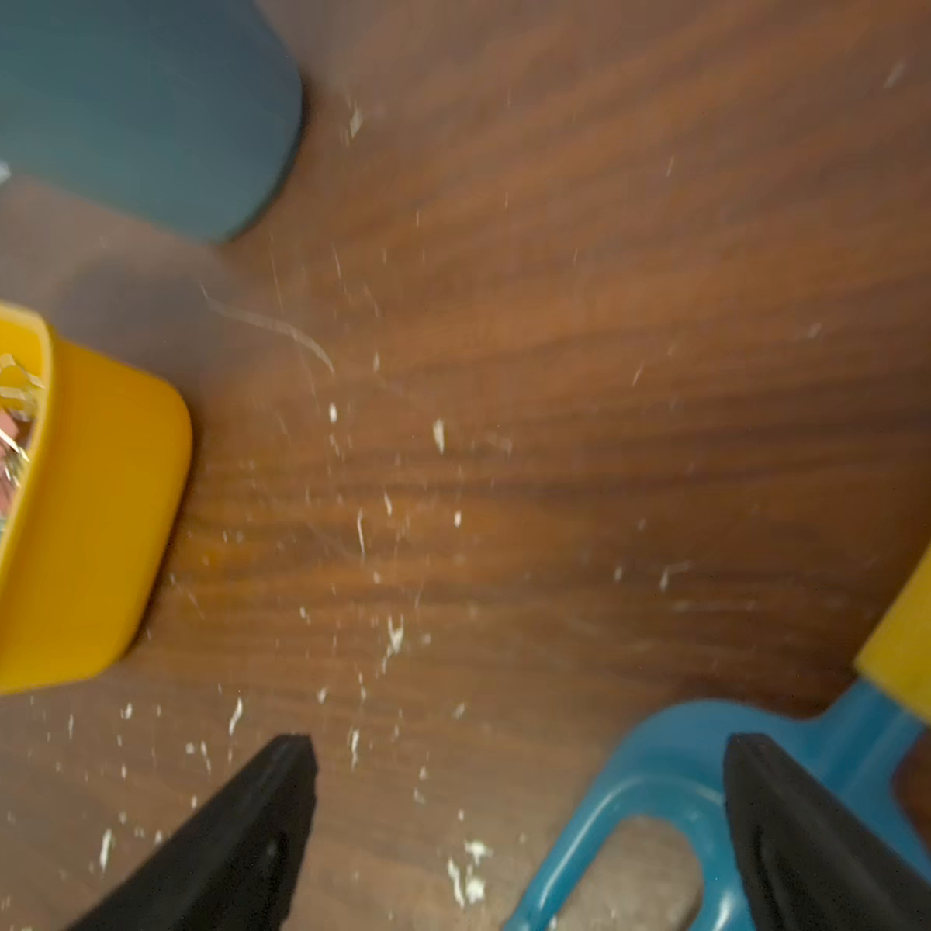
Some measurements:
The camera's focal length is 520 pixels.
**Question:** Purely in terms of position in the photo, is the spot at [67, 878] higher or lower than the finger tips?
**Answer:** In the photo, the spot at [67, 878] appears lower than the finger tips.

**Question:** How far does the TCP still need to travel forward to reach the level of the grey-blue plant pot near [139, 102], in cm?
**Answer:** 18.3cm or so.

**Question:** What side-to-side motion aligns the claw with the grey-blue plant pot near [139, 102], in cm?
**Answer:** 14.5cm left, approximately.

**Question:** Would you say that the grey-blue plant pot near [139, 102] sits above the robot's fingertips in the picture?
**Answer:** Yes.

